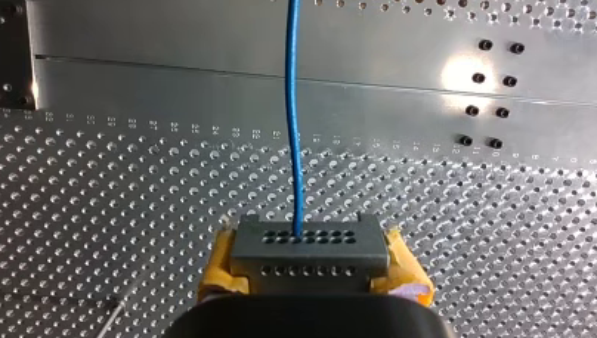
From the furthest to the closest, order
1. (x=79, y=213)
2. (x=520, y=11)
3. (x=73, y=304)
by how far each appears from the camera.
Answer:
(x=73, y=304) > (x=79, y=213) > (x=520, y=11)

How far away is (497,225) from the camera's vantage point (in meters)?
0.467

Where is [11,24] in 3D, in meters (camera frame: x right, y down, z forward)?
(-0.259, -0.130, 0.407)

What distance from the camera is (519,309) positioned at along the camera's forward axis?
1.626 ft

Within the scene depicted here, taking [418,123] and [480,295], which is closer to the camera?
[418,123]

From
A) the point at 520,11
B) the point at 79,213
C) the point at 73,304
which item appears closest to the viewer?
the point at 520,11

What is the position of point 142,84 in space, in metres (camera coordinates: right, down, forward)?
(-0.148, -0.080, 0.427)

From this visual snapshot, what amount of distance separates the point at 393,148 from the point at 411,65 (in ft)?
0.264

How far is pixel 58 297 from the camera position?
0.489 metres

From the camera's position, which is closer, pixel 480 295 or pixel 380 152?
pixel 380 152

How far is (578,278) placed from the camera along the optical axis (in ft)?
1.592

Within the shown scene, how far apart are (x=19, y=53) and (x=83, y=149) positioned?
101 millimetres

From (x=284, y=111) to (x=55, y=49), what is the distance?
0.715 feet

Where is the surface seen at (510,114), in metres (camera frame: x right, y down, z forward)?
(0.206, -0.053, 0.435)

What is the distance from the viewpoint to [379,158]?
44.7cm

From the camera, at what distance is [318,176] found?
45.2 cm

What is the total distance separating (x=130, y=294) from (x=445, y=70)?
1.321 feet

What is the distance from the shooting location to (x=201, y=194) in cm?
45.6

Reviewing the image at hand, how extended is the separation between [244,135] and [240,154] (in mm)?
20

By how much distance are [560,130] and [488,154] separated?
0.072 m

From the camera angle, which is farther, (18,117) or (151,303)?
(151,303)

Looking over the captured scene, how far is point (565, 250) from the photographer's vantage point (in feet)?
1.561

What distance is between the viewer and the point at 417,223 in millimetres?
466
